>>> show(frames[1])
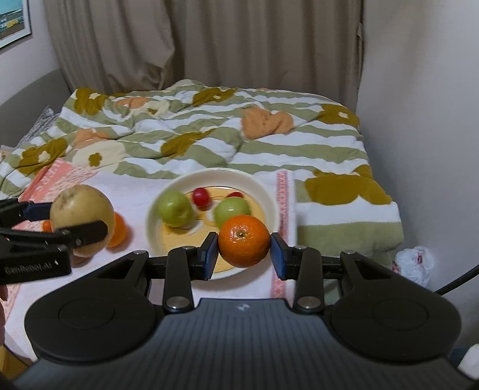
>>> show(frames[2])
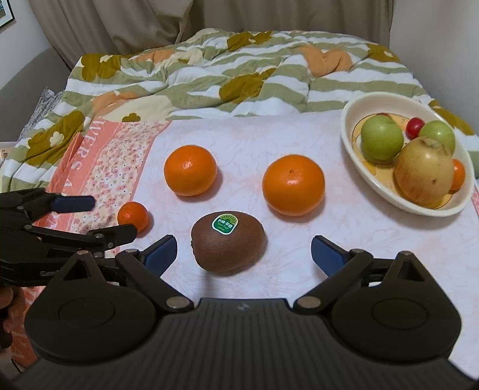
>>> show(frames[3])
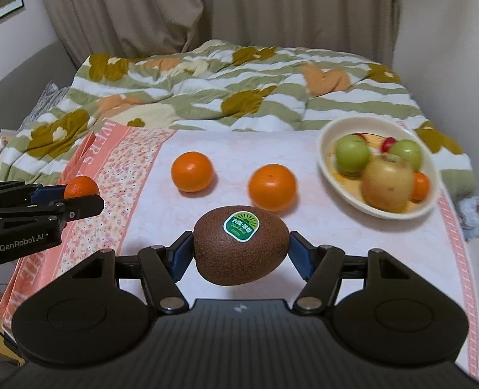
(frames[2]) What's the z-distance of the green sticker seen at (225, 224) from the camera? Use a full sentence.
Seen from the camera, the green sticker seen at (225, 224) lies at a depth of 17.9 centimeters.
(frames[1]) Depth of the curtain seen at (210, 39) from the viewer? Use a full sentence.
Relative to the camera, the curtain seen at (210, 39) sits at a depth of 115.3 centimeters.
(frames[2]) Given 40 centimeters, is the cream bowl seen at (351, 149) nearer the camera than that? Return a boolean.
true
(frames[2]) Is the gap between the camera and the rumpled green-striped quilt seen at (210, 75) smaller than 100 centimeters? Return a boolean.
true
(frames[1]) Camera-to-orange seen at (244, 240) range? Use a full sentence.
The z-distance from the camera to the orange seen at (244, 240) is 12.3 centimeters.
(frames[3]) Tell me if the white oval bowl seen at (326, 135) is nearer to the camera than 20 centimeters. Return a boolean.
false
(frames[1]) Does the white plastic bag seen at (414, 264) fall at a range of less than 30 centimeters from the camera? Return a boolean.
false
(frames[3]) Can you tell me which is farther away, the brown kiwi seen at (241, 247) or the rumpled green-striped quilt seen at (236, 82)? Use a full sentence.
Checking the brown kiwi seen at (241, 247) against the rumpled green-striped quilt seen at (236, 82), the farther from the camera turns out to be the rumpled green-striped quilt.
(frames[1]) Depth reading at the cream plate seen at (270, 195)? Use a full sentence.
In camera coordinates, the cream plate seen at (270, 195) has a depth of 33.7 centimeters.
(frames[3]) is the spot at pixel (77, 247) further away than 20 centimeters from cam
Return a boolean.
true
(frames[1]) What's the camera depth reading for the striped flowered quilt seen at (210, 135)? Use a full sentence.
The distance from the camera to the striped flowered quilt seen at (210, 135) is 80.4 centimeters.
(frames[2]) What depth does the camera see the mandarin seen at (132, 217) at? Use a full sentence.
The camera is separated from the mandarin seen at (132, 217) by 21.4 centimeters.
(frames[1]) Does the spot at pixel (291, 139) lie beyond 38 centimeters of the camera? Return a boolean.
true
